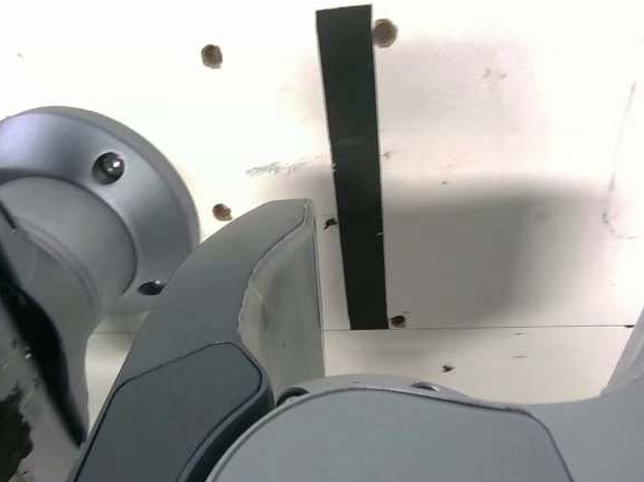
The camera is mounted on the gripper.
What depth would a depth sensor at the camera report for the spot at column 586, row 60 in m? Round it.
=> approx. 0.16 m
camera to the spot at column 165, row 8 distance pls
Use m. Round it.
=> approx. 0.16 m
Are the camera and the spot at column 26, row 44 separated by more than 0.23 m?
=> nope
